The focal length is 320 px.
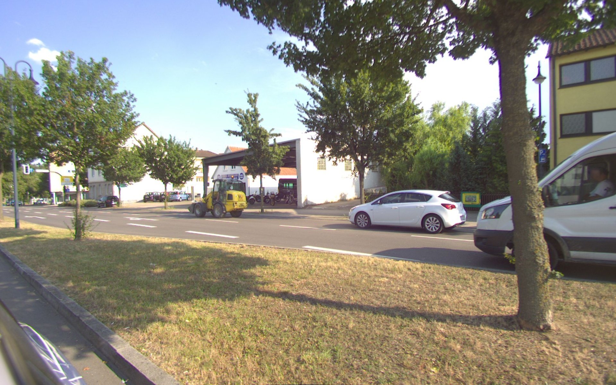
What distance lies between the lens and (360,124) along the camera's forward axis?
16.0m

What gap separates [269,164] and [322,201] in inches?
251

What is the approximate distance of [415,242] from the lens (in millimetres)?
9032

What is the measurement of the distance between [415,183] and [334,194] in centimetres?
667

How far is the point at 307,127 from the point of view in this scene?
17.3m

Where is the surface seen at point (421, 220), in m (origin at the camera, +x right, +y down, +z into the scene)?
(4.02, 0.96, 10.85)

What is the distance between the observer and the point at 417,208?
10940 mm

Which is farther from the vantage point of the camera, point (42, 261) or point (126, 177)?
point (126, 177)

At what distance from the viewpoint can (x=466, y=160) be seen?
1767 cm

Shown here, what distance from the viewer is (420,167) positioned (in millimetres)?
23314

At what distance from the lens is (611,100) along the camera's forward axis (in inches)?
528

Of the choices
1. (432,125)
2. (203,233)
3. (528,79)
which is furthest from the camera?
(432,125)

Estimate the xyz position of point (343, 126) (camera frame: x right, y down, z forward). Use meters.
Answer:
(2.03, -3.22, 16.31)

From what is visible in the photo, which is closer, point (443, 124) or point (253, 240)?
point (253, 240)

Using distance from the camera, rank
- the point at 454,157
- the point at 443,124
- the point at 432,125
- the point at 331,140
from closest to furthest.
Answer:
the point at 331,140, the point at 454,157, the point at 443,124, the point at 432,125

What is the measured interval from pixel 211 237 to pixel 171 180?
2257cm

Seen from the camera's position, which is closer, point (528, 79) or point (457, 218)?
point (528, 79)

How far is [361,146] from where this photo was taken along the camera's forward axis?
53.1 ft

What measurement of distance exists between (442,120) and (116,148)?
25010mm

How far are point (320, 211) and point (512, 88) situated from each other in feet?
63.2

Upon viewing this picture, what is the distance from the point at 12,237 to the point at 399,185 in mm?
20758

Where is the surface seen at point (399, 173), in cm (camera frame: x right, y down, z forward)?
(701, -130, 2319)

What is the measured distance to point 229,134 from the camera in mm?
21518
